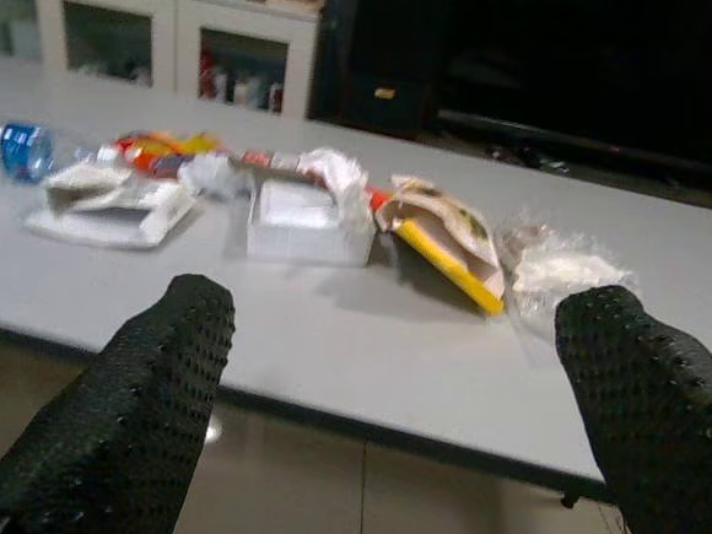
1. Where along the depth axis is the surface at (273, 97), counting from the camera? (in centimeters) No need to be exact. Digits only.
142
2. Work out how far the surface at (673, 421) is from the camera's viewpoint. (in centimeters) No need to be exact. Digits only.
7
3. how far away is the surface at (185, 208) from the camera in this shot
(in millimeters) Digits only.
445
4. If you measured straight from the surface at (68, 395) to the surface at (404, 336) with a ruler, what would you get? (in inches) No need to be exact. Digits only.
12
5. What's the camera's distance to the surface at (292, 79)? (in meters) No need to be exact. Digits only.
1.33
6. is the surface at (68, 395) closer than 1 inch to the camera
No.
